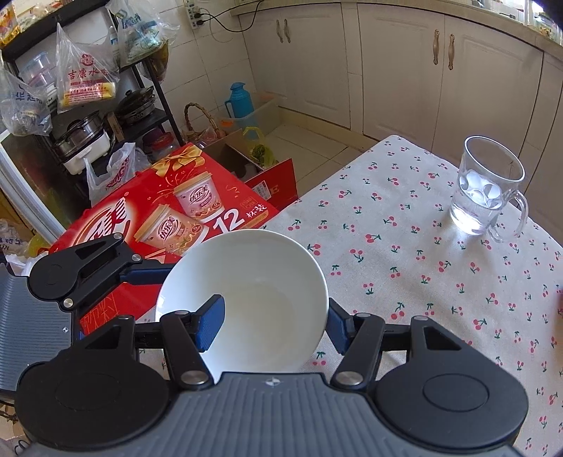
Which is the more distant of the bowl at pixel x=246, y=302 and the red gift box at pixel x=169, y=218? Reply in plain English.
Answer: Of the bowl at pixel x=246, y=302 and the red gift box at pixel x=169, y=218, the one sitting further away is the red gift box.
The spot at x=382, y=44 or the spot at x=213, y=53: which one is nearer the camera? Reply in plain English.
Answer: Between the spot at x=213, y=53 and the spot at x=382, y=44, the nearer to the camera turns out to be the spot at x=382, y=44.
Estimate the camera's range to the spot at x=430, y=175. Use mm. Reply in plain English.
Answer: The spot at x=430, y=175 has a depth from the camera of 318 mm.
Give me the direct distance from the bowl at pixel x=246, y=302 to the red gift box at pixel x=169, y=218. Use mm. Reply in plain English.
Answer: The distance of the bowl at pixel x=246, y=302 from the red gift box at pixel x=169, y=218 is about 290 mm.
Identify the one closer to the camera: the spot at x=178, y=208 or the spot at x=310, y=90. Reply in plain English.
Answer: Of the spot at x=178, y=208 and the spot at x=310, y=90, the one in front from the camera's view is the spot at x=178, y=208.
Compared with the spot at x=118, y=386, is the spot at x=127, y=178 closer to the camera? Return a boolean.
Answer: false
